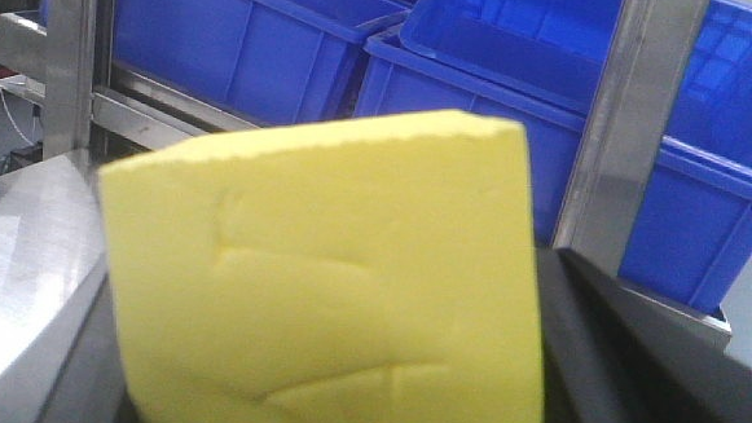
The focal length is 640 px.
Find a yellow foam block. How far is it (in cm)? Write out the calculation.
Pixel: (325, 259)
Edge pixels: (113, 307), (534, 277)
Size in pixels = √((534 - 113)² + (307 - 277)²) = 422 px
Physical size ≈ 5.2 cm
Depth = focal length × physical size / size in pixels = 640 × 5.2 / 422 = 7.9 cm
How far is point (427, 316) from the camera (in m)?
0.076
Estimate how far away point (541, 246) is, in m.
0.664
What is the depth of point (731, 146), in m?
0.788
